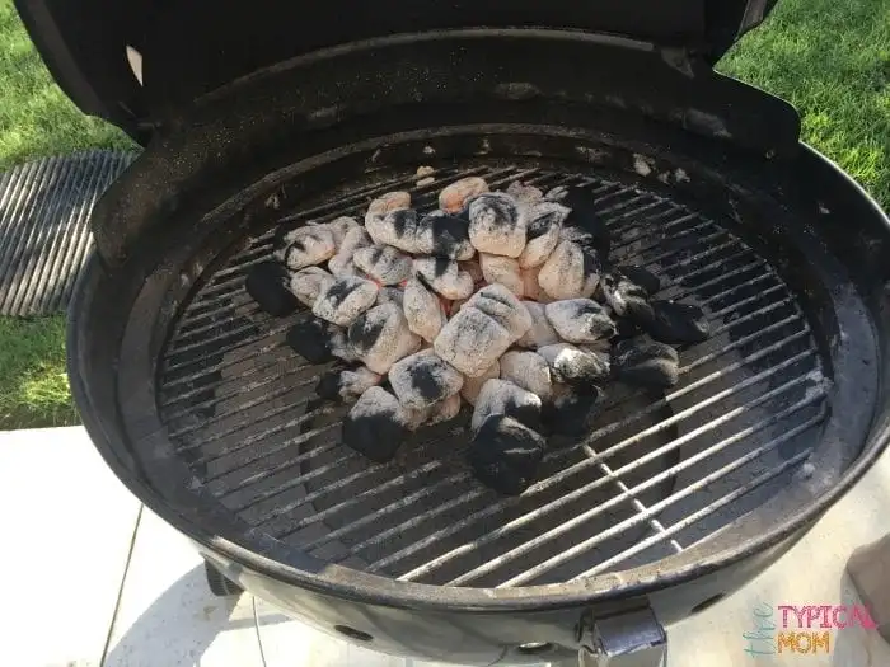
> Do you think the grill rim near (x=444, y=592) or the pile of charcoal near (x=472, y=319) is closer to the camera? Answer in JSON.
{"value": "grill rim"}
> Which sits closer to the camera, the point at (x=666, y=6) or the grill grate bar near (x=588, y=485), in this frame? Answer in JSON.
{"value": "grill grate bar near (x=588, y=485)"}
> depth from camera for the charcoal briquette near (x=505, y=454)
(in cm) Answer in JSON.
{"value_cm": 82.0}
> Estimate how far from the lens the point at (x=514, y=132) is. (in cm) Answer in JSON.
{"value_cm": 107.0}
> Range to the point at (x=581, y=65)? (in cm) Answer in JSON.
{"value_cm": 103.1}
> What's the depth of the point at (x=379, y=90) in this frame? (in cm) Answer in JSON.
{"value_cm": 106.6}
